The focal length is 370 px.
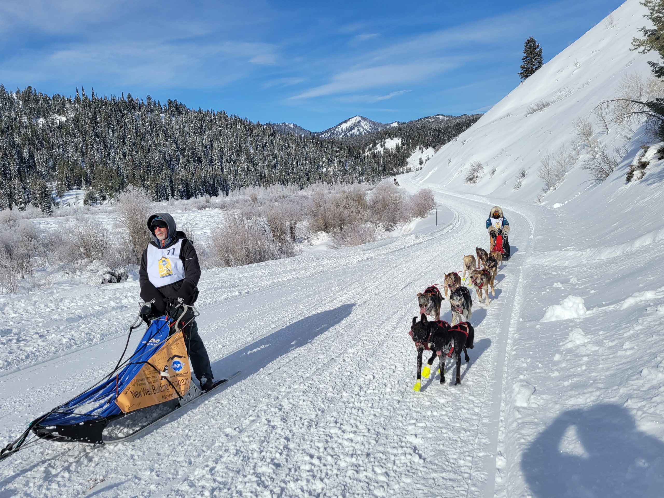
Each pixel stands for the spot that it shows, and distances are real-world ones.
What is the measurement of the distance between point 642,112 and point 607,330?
6979mm

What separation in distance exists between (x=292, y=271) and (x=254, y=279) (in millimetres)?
1234

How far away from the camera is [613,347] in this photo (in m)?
3.82

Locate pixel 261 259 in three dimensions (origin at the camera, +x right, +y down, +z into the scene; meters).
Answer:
(-2.97, 0.44, 15.61)

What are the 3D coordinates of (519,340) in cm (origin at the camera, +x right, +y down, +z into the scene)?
(257, 126, 511)

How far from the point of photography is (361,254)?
1313 centimetres

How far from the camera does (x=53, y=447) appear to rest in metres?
3.42

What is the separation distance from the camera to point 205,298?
8.27 metres

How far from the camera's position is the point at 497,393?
13.1 ft

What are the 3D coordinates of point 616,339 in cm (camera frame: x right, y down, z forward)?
(298, 95, 391)

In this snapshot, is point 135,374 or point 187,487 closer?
point 187,487

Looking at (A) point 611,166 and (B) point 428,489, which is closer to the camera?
(B) point 428,489

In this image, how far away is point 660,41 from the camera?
9578mm

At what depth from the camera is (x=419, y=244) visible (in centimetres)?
1447

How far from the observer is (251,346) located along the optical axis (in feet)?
19.0

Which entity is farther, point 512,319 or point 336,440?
point 512,319

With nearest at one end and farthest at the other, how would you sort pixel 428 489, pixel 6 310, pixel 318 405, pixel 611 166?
pixel 428 489 → pixel 318 405 → pixel 6 310 → pixel 611 166

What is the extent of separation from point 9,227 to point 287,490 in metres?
22.1

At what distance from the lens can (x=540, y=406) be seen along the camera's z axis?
3432 mm

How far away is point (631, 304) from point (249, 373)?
16.0ft

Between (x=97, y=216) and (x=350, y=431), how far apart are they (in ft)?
98.8

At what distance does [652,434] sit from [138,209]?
17.1 metres

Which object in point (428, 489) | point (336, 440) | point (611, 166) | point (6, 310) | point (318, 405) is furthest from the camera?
point (611, 166)
